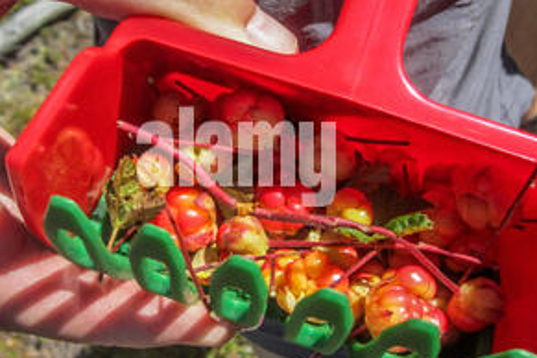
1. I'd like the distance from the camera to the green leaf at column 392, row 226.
10.9 inches
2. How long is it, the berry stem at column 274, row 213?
3.9 inches
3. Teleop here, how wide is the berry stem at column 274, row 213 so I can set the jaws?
0.1 inches
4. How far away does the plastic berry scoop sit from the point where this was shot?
10.6 inches
